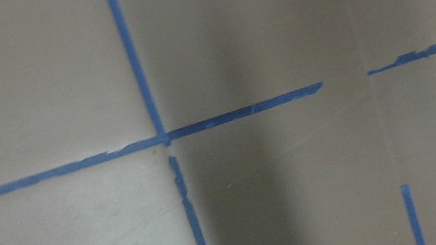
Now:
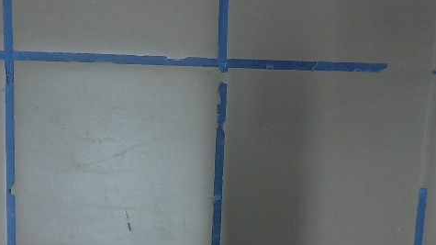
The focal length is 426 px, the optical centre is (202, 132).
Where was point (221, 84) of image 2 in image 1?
[170, 158]
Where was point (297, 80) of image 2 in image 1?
[242, 127]
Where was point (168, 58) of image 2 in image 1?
[109, 152]
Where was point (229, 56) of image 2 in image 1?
[167, 129]
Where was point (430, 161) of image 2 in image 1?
[400, 156]
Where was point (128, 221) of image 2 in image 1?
out of view
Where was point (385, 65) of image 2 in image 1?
[321, 83]
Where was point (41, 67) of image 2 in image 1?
out of view
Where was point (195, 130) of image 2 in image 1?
[162, 210]
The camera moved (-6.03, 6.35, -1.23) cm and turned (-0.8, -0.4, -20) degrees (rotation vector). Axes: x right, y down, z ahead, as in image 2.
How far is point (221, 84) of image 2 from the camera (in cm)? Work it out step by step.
In image 1: (170, 158)
Lens distortion: small
Corrected for the turn = (170, 158) rotated by (0.8, 0.4, 20) degrees = (167, 140)
Disparity in y = 140 − 84 = 56 px
Pixels from centre = 140 − 132 = 8 px
Depth = (focal length × move down − pixels from centre × move ahead) / disparity = (426 × 6.35 − 8 × (-1.23)) / 56 = (2705.1 − (-9.84)) / 56 = 2714.94 / 56 = 48.5 cm
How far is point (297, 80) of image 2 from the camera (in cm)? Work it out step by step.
In image 1: (242, 127)
Lens distortion: small
Corrected for the turn = (242, 127) rotated by (0.8, 0.4, 20) degrees = (245, 136)
Disparity in y = 136 − 80 = 56 px
Pixels from centre = 136 − 132 = 4 px
Depth = (focal length × move down − pixels from centre × move ahead) / disparity = (426 × 6.35 − 4 × (-1.23)) / 56 = (2705.1 − (-4.92)) / 56 = 2710.02 / 56 = 48.4 cm
